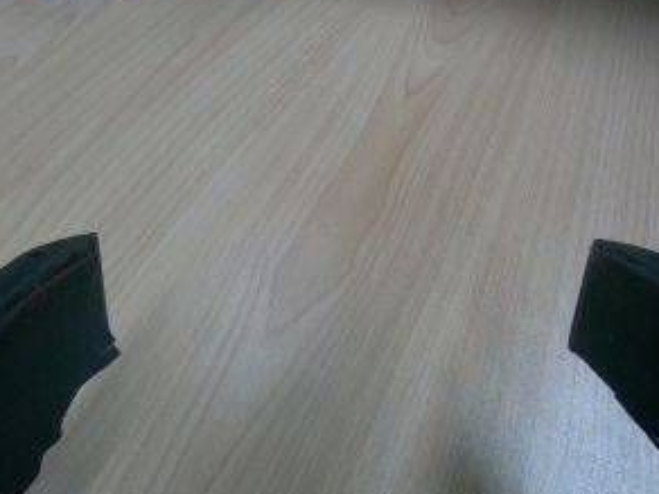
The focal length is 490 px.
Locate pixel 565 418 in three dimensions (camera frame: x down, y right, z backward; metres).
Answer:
(0.043, 0.059, -0.128)

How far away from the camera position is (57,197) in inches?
7.41

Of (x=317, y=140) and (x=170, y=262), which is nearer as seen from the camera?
(x=170, y=262)

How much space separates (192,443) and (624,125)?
0.194 metres

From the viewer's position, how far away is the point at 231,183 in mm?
188

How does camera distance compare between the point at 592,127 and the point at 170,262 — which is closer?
the point at 170,262

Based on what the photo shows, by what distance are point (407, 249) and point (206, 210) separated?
0.074 m

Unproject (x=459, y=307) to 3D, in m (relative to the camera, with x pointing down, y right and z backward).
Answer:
(0.018, 0.038, -0.150)

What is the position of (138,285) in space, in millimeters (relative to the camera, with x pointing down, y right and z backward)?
(13, -64, -159)

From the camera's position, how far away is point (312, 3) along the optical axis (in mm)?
280

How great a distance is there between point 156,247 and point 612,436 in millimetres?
145

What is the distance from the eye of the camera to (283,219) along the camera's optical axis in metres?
0.175

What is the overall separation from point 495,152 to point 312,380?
11.4 cm

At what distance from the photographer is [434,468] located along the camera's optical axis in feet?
0.399

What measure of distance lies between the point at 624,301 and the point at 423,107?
148 mm

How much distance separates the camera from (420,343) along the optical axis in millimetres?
143

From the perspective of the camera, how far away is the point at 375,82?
8.88 inches

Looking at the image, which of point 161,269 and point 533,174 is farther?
point 533,174

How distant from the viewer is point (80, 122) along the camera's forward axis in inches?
8.64

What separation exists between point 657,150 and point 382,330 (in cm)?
12.8

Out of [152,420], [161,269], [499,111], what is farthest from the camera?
[499,111]

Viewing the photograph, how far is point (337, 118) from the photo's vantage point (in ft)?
0.690

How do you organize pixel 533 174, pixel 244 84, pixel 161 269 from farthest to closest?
pixel 244 84, pixel 533 174, pixel 161 269
